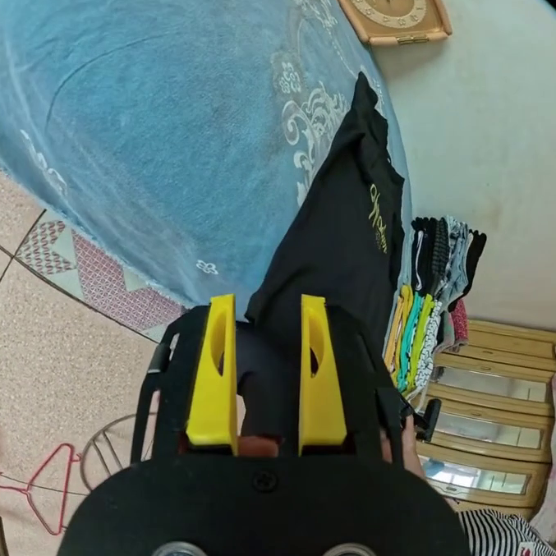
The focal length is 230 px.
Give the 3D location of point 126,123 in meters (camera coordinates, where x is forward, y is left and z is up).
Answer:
(0.130, 0.110, 0.121)

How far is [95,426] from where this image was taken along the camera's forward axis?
58.4 cm

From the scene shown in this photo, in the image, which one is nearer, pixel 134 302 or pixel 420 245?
pixel 134 302

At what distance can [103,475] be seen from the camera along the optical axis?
54.8cm

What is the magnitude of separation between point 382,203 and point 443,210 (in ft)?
3.528

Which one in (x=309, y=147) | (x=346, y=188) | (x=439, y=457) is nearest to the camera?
(x=309, y=147)

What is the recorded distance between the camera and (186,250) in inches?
9.70

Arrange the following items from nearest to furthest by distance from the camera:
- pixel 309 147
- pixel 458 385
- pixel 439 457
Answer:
pixel 309 147 < pixel 439 457 < pixel 458 385

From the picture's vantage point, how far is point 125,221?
23.5 centimetres

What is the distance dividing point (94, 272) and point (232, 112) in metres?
0.719

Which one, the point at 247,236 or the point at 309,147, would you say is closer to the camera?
the point at 247,236

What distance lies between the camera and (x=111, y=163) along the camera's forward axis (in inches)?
5.88

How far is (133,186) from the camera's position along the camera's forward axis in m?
0.170

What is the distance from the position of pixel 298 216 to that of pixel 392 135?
1006 mm

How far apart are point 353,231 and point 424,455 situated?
8.570ft

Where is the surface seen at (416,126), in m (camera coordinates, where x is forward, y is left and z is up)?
(1.006, -0.771, 0.863)

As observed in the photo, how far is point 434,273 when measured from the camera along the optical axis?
1206 millimetres

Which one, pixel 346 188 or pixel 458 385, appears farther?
pixel 458 385

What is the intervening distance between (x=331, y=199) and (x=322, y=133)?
11.5cm

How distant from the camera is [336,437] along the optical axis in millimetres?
57

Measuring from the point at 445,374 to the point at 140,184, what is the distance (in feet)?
9.677

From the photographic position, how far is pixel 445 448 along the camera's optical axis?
5.133ft

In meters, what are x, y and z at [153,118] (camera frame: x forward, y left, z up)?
(0.139, 0.092, 0.126)
